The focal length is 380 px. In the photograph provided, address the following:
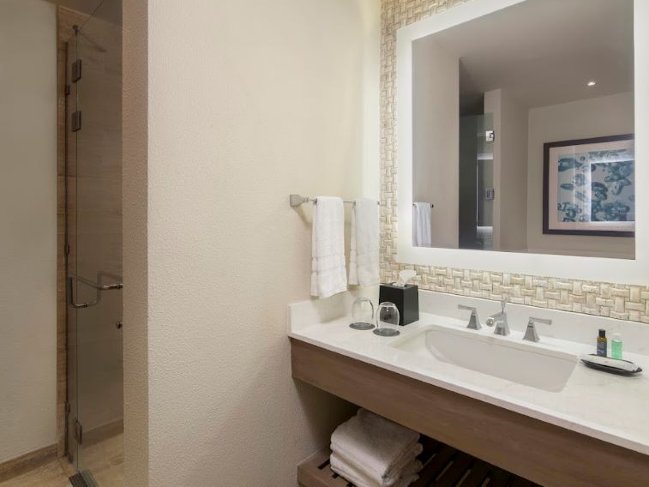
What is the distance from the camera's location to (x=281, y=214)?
1384mm

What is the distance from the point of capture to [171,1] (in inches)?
42.8

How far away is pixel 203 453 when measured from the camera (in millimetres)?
1200

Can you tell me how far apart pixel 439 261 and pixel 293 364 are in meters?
0.74

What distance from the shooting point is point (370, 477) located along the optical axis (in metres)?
1.28

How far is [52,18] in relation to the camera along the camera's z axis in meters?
1.91

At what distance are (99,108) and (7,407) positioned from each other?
4.89 ft

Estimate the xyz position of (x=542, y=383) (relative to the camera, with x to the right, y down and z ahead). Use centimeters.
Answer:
(70, 45, 119)

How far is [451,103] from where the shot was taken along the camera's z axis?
1582 mm

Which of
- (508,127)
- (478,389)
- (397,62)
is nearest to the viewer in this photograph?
(478,389)

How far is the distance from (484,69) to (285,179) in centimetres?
92

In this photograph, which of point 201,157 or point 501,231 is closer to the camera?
point 201,157

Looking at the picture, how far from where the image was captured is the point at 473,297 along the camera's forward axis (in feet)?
4.92

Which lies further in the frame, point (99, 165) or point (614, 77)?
point (99, 165)

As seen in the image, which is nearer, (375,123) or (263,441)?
(263,441)

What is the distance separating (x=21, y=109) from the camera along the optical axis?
1845 mm

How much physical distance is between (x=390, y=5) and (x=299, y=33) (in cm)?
61

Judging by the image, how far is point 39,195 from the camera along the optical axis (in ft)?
6.29

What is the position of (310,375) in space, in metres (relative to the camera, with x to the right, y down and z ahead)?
(-0.05, 0.48, 1.38)

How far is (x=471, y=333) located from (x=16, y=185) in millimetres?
2146

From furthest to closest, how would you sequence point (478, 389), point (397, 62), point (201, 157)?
point (397, 62)
point (201, 157)
point (478, 389)

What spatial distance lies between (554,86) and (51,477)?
2769mm

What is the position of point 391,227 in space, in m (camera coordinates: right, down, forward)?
(0.32, -0.08, 1.78)
